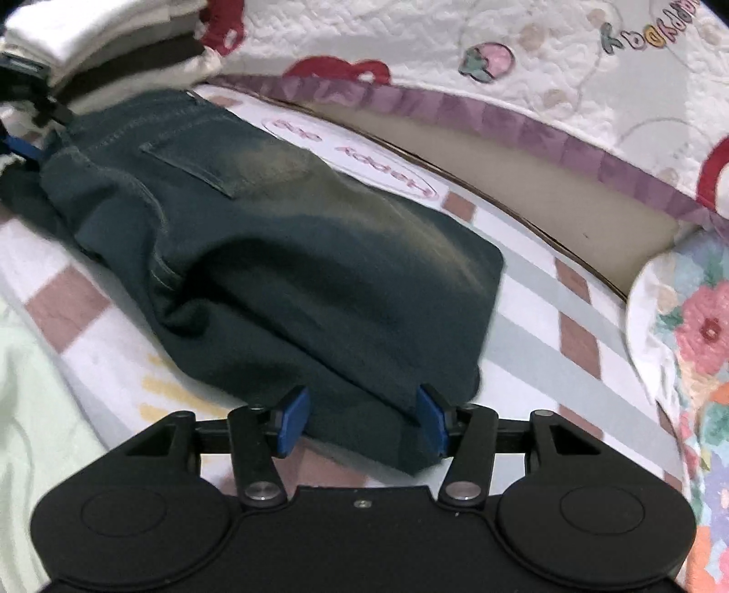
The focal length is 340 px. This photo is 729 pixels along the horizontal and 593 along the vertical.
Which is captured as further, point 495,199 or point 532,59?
point 495,199

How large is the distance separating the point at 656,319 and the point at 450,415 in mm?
528

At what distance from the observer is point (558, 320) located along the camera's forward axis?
35.6 centimetres

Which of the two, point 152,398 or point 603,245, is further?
point 603,245

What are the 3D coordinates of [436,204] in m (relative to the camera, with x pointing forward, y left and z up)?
(0.419, -0.094, 0.144)

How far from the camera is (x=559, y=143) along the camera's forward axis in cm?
36.9

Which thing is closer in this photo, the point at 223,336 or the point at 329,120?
the point at 223,336

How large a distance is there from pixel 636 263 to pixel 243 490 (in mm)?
602

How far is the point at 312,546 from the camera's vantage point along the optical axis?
0.045m

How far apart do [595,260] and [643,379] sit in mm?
211

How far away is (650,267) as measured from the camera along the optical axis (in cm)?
39.3

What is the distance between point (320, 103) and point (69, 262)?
45.5cm

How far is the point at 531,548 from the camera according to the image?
0.040 meters

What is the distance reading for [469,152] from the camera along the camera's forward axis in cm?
45.2

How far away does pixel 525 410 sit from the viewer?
263 mm

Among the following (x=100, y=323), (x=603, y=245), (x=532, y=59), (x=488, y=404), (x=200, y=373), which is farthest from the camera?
(x=603, y=245)

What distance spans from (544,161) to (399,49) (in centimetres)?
26.5

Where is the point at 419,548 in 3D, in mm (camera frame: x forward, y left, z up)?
(45, -9, -37)

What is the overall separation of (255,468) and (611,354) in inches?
17.60

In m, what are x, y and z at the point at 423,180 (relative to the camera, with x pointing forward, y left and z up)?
(0.448, -0.083, 0.189)

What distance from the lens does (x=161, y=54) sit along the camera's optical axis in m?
0.374

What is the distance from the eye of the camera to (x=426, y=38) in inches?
14.22

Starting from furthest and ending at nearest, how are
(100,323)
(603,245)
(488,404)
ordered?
(603,245) > (488,404) > (100,323)
